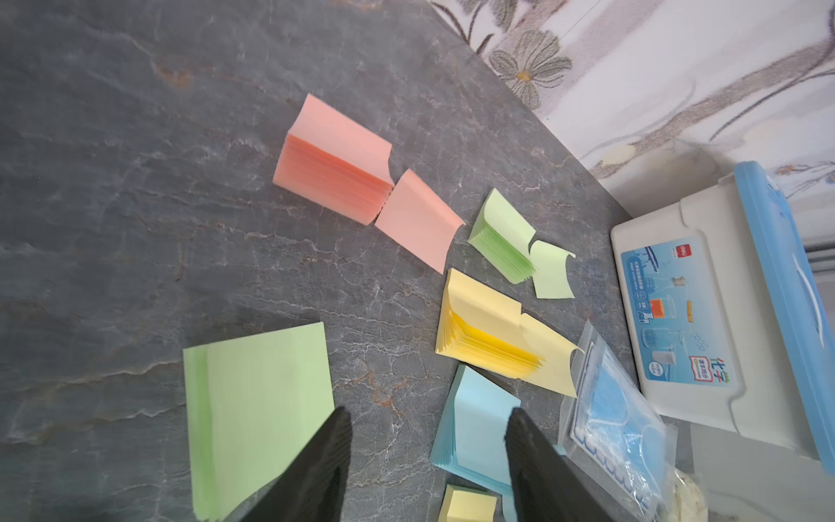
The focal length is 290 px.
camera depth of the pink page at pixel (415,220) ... 26 cm.
